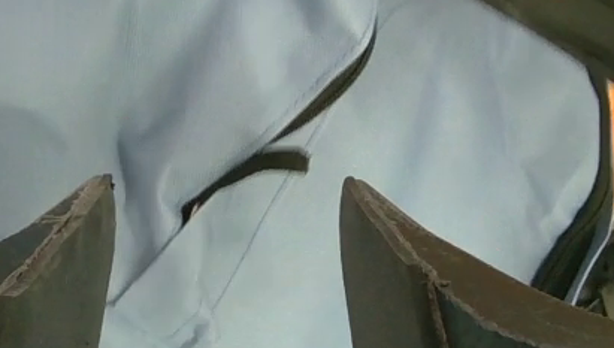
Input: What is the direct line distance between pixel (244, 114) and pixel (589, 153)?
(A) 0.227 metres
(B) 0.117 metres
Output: (A)
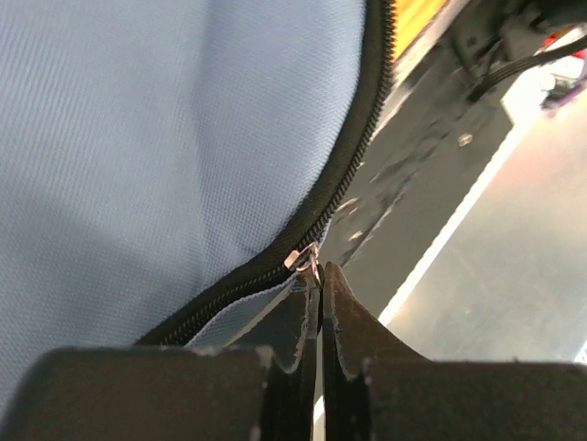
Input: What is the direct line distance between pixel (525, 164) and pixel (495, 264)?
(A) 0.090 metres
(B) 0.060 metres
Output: (A)
